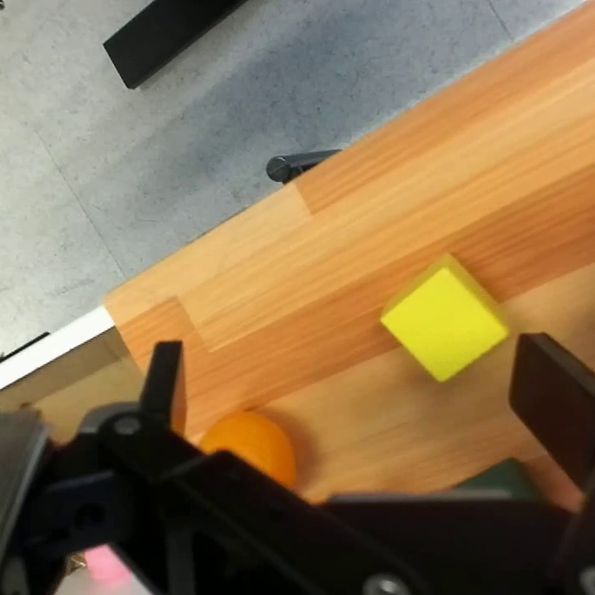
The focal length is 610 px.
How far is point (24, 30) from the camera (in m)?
0.878
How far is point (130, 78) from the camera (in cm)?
80.9
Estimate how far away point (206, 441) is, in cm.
24.3
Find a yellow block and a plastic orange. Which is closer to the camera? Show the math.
Yellow block: pixel (445, 322), depth ~ 19.5 cm
Plastic orange: pixel (256, 443), depth ~ 23.6 cm
Compare the depths: 19.5 < 23.6
Closer to the camera: yellow block
